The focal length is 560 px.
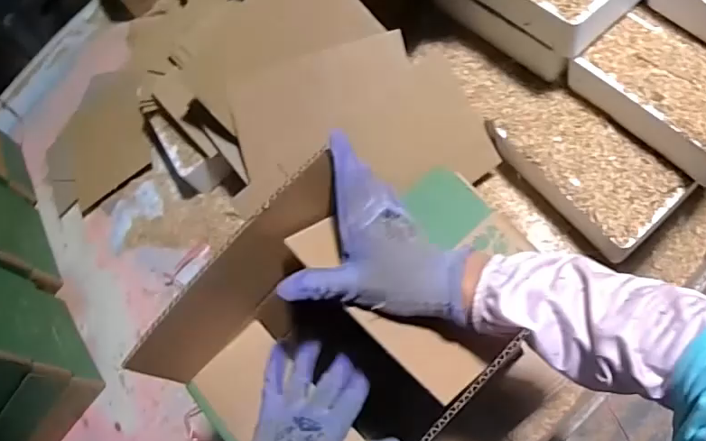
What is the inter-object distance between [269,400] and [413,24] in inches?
22.17

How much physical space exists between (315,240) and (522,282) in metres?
0.171

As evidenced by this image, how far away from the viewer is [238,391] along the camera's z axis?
19.40 inches

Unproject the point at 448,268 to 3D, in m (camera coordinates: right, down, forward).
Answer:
(0.067, 0.034, 0.383)

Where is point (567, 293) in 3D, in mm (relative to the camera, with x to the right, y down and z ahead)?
(137, 48, 337)

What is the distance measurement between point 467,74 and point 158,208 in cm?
53.2

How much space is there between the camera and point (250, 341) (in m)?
0.497

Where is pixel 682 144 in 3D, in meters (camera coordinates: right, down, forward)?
(0.403, -0.101, 0.597)

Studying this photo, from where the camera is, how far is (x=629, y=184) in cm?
61.4

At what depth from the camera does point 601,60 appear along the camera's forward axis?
2.008ft

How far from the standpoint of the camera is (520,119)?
0.683m

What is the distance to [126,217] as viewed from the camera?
0.893 metres

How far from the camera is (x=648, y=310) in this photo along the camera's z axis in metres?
0.307

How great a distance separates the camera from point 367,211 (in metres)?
0.421

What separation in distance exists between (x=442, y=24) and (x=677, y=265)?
544 mm

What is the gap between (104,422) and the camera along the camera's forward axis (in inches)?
30.30
